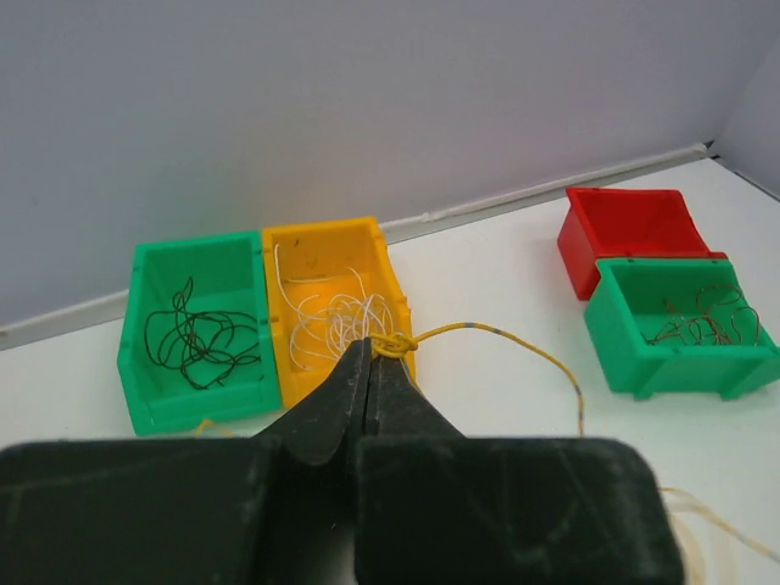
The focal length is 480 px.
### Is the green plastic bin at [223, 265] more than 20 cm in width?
nope

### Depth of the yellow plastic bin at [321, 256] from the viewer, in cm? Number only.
51.7

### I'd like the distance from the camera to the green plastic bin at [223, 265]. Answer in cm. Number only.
49.3

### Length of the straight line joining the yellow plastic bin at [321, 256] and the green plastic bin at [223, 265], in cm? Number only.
10.1

